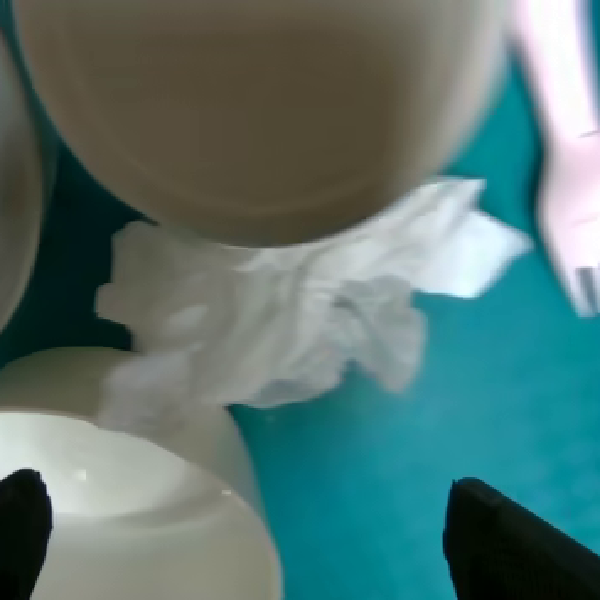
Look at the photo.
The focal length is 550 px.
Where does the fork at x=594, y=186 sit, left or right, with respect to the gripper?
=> Pretty sure it's right.
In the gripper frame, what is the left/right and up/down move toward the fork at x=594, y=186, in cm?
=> Go 8.7 centimetres right and 3.9 centimetres up.
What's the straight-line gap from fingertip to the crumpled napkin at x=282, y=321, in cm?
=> roughly 5.0 centimetres
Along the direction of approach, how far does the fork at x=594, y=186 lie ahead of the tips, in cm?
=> The fork at x=594, y=186 is 6.5 centimetres ahead.
